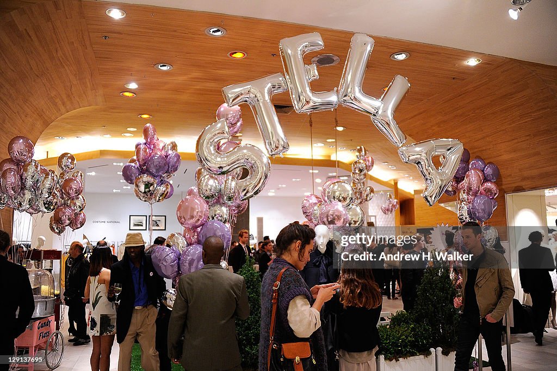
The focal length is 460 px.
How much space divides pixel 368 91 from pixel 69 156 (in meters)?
4.52

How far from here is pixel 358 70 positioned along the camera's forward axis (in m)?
3.54

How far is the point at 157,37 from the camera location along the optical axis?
15.5 ft

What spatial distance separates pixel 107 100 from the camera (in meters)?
6.85

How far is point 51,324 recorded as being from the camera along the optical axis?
5355 mm

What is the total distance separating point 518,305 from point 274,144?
4517 mm

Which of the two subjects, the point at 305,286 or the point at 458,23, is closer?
the point at 305,286

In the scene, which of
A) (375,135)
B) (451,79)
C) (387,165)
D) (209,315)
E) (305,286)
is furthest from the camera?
(387,165)

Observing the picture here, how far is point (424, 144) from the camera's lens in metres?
3.61

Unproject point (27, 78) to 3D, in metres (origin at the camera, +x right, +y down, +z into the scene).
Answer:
(-2.82, -1.20, 5.13)

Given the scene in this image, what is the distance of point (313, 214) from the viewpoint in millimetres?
7598

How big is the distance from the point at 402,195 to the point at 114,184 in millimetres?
10144

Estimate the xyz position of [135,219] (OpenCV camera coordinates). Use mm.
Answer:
(-5476, 1293, 17531)

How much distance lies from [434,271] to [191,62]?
3571 mm

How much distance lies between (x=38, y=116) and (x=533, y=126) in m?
6.73

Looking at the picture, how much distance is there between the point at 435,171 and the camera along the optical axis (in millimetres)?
3561

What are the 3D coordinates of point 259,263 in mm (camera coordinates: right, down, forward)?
(-392, 1578, 9273)

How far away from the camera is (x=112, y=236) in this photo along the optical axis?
17.1 m

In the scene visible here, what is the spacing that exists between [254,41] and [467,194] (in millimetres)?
4291

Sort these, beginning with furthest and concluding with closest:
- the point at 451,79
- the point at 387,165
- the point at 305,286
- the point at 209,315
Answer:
1. the point at 387,165
2. the point at 451,79
3. the point at 209,315
4. the point at 305,286

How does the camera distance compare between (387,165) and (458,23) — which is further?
(387,165)

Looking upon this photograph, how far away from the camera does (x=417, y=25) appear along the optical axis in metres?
4.41
